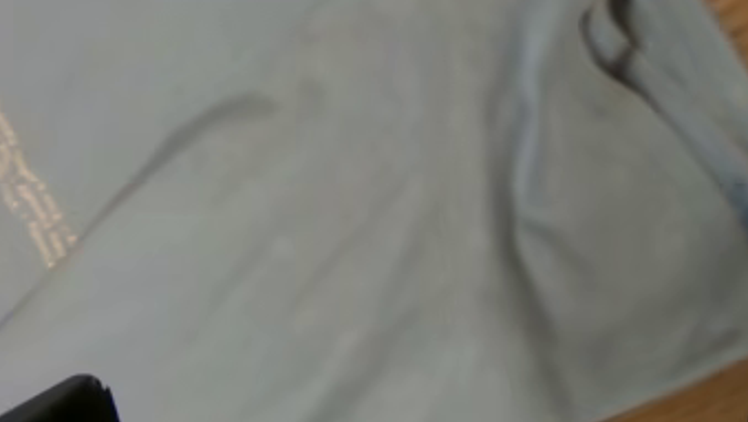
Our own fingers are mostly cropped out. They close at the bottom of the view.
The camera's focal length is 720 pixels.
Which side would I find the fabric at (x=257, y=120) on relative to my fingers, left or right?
Looks like left.
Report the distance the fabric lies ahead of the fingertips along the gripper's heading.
154mm in the pointing direction.
